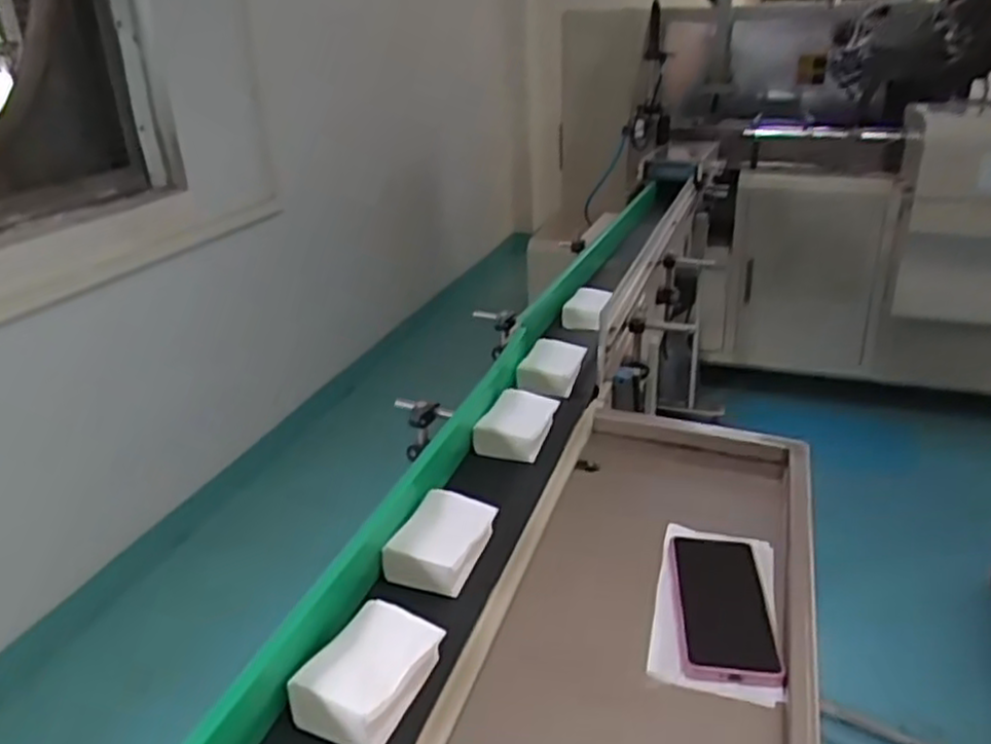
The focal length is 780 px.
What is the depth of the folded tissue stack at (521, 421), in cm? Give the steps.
Edge pixels: (479, 419), (545, 439)
Physical size: about 8.6 cm
Size in pixels = sqrt((545 - 479)^2 + (439 - 419)^2) = 69 px
Depth = focal length * physical size / size in pixels = 780 * 8.6 / 69 = 97.2 cm
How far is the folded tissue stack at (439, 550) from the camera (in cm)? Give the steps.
Edge pixels: (463, 495), (411, 588)
Physical size: about 10.2 cm
Size in pixels = sqrt((463 - 411)^2 + (588 - 495)^2) = 107 px
Depth = focal length * physical size / size in pixels = 780 * 10.2 / 107 = 74.4 cm
